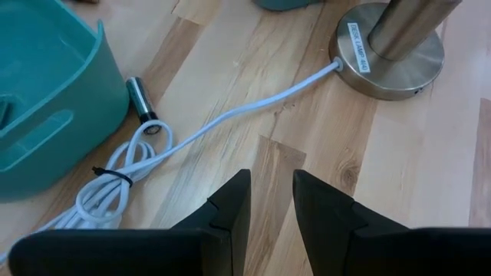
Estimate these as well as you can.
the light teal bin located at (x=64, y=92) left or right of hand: Left.
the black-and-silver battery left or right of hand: Left.
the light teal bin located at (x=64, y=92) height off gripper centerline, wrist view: Up by 3.5cm.
